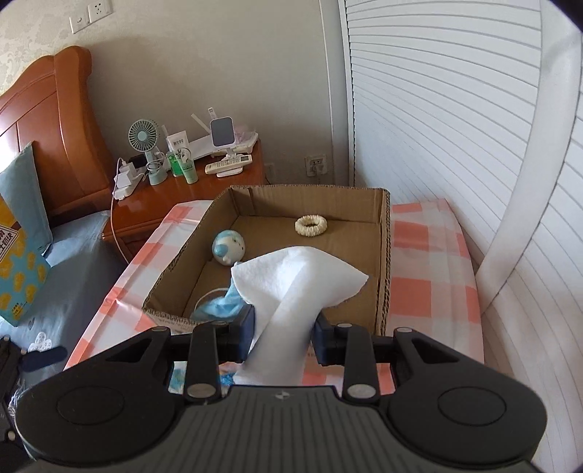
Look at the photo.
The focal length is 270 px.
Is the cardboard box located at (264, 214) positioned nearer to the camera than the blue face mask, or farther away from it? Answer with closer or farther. farther
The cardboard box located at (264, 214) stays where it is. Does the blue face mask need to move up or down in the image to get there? up
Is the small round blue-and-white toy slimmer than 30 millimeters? No.
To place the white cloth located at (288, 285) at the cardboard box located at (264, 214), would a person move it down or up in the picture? up
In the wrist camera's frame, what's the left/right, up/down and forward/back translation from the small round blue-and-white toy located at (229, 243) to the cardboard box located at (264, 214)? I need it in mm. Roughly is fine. right 39; up 52; forward 100
